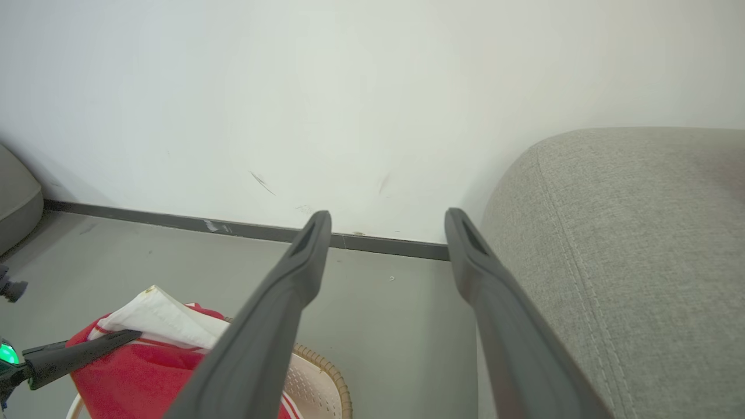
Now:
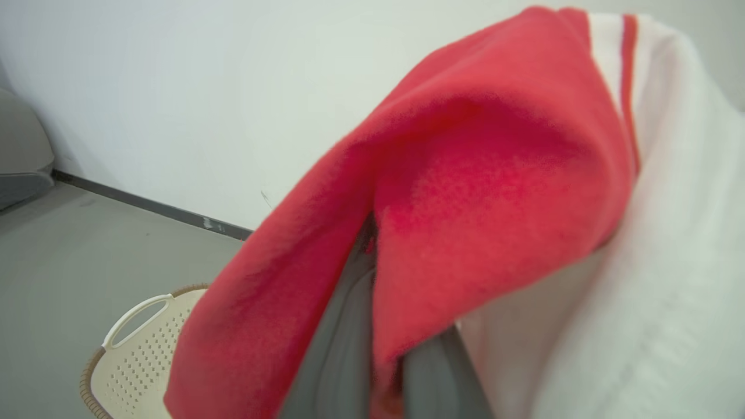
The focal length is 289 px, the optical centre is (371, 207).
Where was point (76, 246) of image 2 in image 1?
[79, 281]
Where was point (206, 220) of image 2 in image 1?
[208, 222]
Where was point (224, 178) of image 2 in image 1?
[207, 168]
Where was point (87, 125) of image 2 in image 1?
[55, 145]
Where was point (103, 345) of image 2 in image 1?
out of view
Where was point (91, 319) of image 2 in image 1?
hidden
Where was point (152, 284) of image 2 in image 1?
hidden
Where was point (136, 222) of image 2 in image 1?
[138, 239]
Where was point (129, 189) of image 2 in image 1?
[123, 205]
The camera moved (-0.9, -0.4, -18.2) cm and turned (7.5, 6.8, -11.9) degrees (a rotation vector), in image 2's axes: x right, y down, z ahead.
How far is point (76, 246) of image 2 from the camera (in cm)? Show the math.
Same point in image 1: (79, 281)
Lens distortion: too large to triangulate
Depth: about 71.9 cm
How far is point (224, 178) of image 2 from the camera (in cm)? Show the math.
Same point in image 1: (207, 168)
Lens distortion: small
Without the rotation = (207, 168) rotated by (-7.5, -6.8, 11.9) degrees = (171, 166)
Disparity in x = 171 - 224 = -53 px
Pixels from centre = 171 - 371 = -200 px
Depth = (focal length * move right - pixels from centre * move ahead) / disparity = (289 * (-0.9) - (-200) * (-18.2)) / (-53) = (-260.1 - 3640) / (-53) = -3900.1 / (-53) = 73.6 cm
